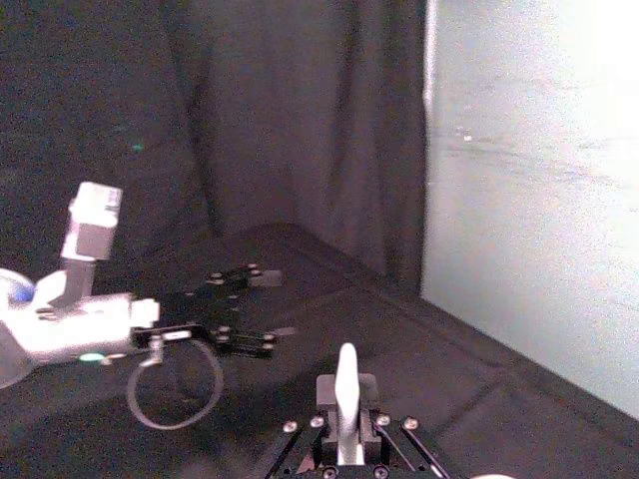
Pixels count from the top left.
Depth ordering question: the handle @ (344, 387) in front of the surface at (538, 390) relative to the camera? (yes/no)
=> yes
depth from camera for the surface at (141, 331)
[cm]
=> approx. 36.4 centimeters
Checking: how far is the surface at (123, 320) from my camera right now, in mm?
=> approx. 355 millimeters
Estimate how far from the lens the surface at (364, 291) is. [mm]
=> approx. 629 millimeters
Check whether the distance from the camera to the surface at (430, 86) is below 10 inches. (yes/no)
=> no
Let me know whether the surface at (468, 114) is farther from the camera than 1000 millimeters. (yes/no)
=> no
